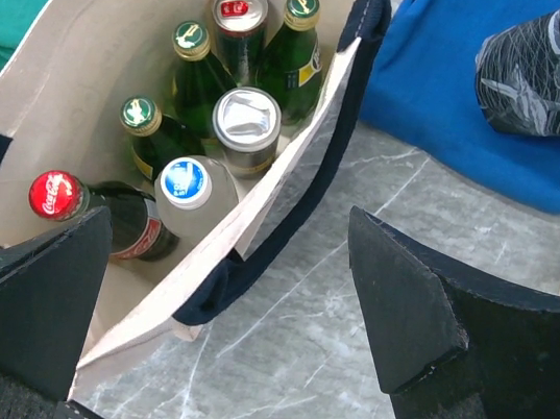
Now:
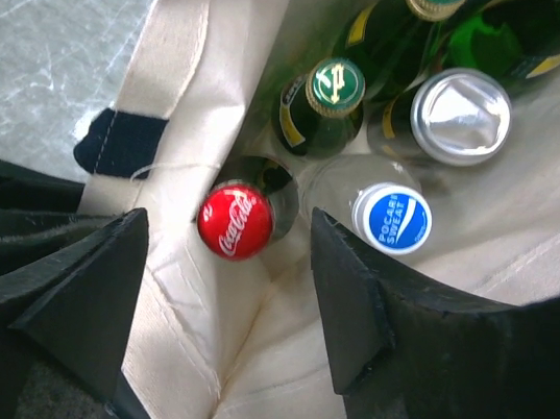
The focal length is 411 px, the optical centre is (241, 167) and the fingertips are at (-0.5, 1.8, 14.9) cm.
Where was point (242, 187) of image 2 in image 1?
[53, 170]
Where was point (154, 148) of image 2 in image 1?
out of view
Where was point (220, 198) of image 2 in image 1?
[40, 181]
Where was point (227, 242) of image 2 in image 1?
[48, 205]
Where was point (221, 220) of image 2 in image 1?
[41, 193]
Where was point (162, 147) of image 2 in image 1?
[5, 164]
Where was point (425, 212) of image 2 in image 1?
[200, 169]
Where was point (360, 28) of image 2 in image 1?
[174, 84]
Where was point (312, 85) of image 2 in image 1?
[122, 117]
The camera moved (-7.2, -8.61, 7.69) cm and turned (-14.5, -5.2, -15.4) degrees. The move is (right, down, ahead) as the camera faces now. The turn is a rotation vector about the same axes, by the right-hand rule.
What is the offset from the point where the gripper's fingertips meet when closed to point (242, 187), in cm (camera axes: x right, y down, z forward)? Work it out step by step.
Same point in image 1: (53, 170)
Lens distortion: small
Without the rotation = (53, 170) rotated by (14.5, 5.2, 15.4) degrees = (109, 21)
Disparity in y = 21 - 187 = -166 px
Pixels from centre = 21 - 167 = -146 px
Depth = (focal length * move down - pixels from centre * move ahead) / disparity = (411 * (-8.61) - (-146) * 7.69) / (-166) = (-3538.71 - (-1122.74)) / (-166) = -2415.97 / (-166) = 14.6 cm
Right of the camera = (x - centre x) * depth / focal length = (242 - 241) * 14.6 / 411 = 0.0 cm
Down from the camera = (y - centre y) * depth / focal length = (187 - 167) * 14.6 / 411 = 0.7 cm
From the fingertips = (right, down, depth) - fingertips = (0.0, 0.7, 14.6) - (-0.5, 1.8, 14.9) = (0.5, -1.1, -0.3) cm
Between the fingers? maybe
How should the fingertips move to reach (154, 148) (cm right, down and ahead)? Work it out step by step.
Same point in image 1: out of view, so can't triangulate
Estimated depth ~ 19.5 cm
Right of the camera = (x - centre x) * depth / focal length = (154 - 241) * 19.5 / 411 = -4.1 cm
Down from the camera = (y - centre y) * depth / focal length = (148 - 167) * 19.5 / 411 = -0.9 cm
From the fingertips = (right, down, depth) - fingertips = (-4.1, -0.9, 19.5) - (-0.5, 1.8, 14.9) = (-3.6, -2.7, 4.6) cm
Between the fingers? no
